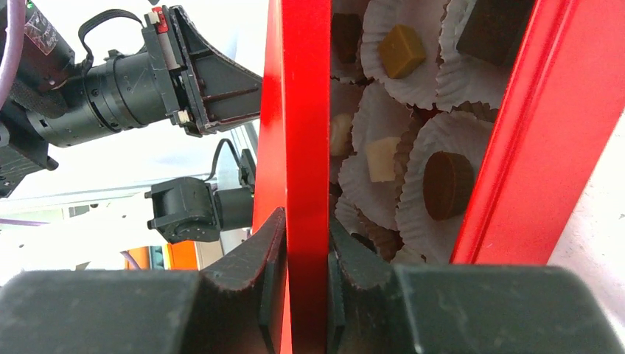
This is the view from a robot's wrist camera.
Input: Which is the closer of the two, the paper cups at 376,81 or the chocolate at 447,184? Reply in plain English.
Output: Should be the chocolate.
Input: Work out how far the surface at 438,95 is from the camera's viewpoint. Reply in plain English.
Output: About 18.5cm.
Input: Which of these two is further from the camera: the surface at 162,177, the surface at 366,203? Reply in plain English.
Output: I'd go with the surface at 162,177.
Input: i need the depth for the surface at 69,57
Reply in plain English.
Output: Maybe 23.4cm.
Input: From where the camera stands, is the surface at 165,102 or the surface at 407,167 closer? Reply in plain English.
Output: The closer one is the surface at 407,167.
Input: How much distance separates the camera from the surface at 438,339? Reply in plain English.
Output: Approximately 2.9cm.
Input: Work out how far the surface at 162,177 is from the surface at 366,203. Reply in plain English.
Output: 66.6cm or so.
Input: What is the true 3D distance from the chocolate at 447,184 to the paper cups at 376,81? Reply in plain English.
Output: Approximately 9.3cm.
